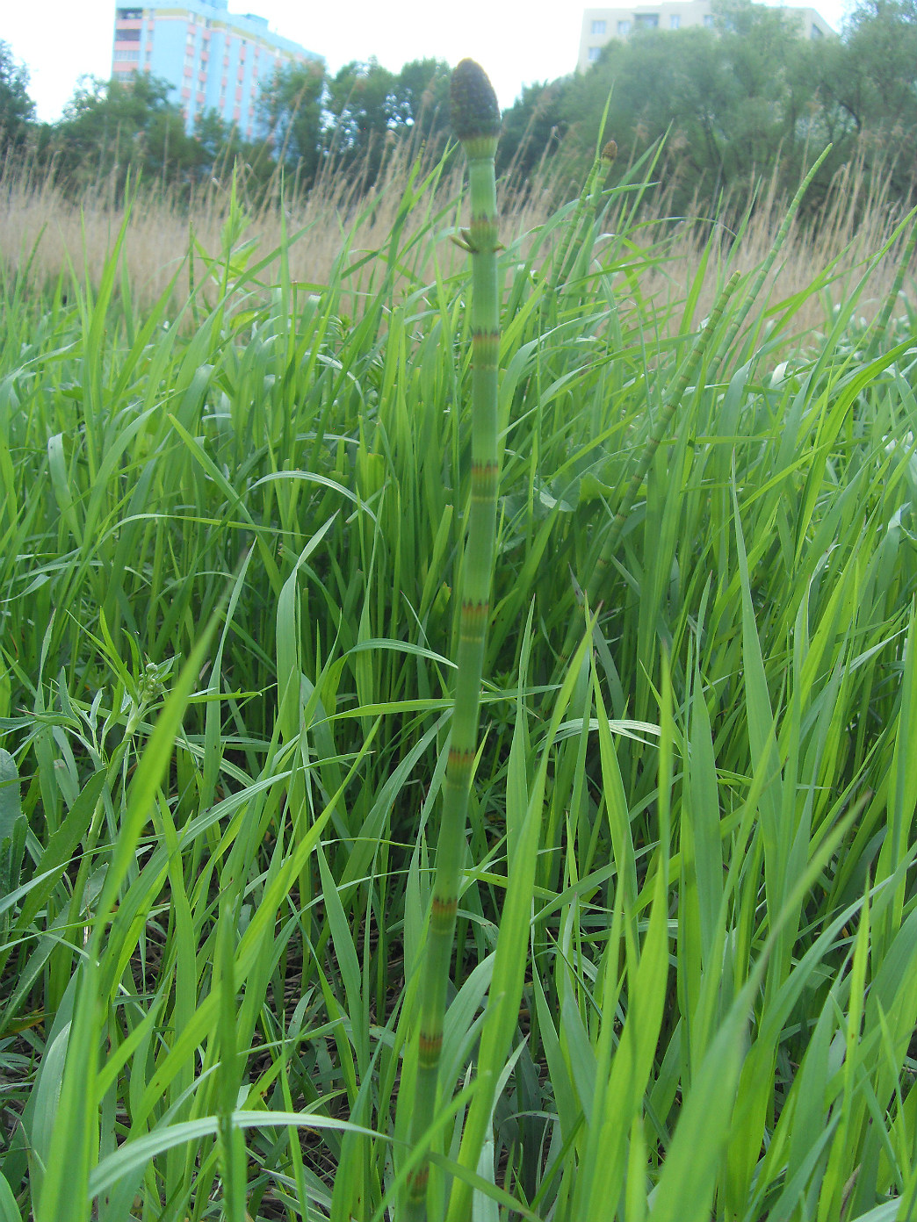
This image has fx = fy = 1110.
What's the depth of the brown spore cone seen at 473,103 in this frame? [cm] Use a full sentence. In camera coordinates, the brown spore cone seen at 473,103 has a depth of 27.5 cm.
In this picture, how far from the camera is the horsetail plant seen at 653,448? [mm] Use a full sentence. Looking through the camera, the horsetail plant seen at 653,448 is about 650 mm away.
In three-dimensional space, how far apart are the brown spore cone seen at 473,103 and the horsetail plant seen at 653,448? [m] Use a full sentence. The distance from the brown spore cone seen at 473,103 to the horsetail plant seen at 653,448 is 0.391 m.
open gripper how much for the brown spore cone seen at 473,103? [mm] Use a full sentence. A grasp on the brown spore cone seen at 473,103 requires a jaw opening of about 11 mm.
